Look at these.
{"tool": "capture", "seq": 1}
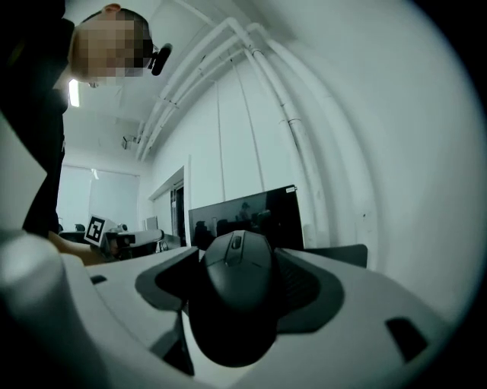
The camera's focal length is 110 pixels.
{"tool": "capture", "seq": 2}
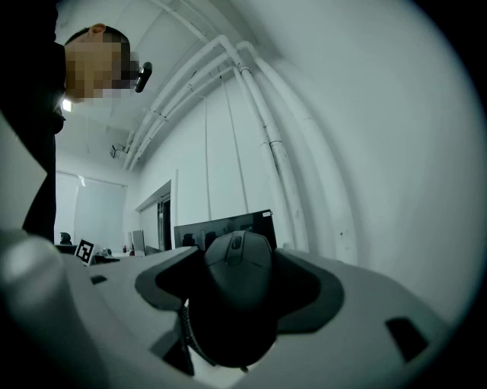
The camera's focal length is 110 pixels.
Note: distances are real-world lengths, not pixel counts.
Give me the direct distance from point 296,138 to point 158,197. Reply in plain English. Around 2.000 metres.
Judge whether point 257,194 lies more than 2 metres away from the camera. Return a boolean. False
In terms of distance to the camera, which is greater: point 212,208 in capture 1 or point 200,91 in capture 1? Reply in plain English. Farther: point 200,91 in capture 1
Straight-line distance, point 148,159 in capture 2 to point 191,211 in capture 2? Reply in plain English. Roughly 2.169 metres in a straight line.
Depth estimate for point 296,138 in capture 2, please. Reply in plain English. Close to 0.547 metres.
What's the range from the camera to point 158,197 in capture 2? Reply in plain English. Roughly 1.641 metres from the viewpoint.
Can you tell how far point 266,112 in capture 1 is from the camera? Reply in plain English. 0.644 metres from the camera.
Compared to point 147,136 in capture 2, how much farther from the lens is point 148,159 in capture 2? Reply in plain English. Around 0.563 metres deeper.
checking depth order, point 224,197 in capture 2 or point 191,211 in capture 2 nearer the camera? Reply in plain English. Point 224,197 in capture 2 is closer to the camera.
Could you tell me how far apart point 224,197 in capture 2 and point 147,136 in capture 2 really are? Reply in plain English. It comes to 1.932 metres.
